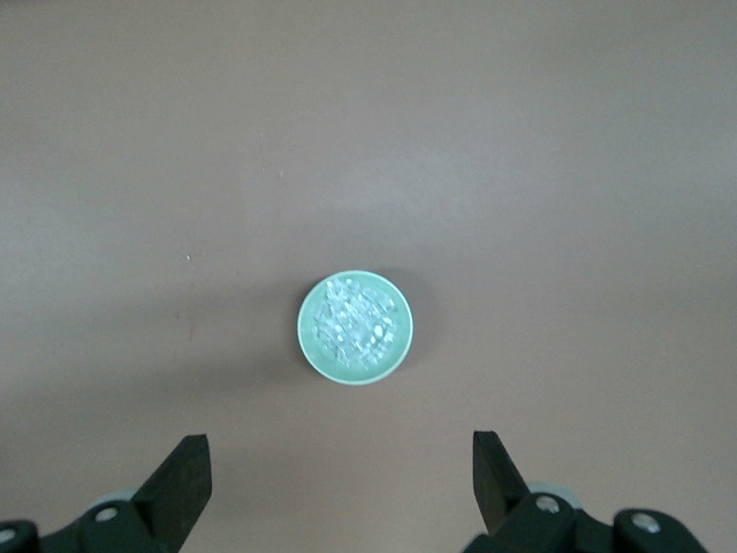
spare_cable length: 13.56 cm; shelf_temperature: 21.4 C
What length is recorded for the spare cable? The spare cable's recorded length is 13.56 cm.
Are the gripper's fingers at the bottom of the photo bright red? No, they're black.
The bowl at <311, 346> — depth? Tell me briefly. Its depth is about 542 mm.
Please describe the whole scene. A small, round, pale green dish holding a pile of clear, shiny pieces sits on a plain greyish-beige surface. Two black gripper fingers reach in from the bottom left and bottom right, and the surface around the dish is mostly empty.
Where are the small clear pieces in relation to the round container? Inside it.
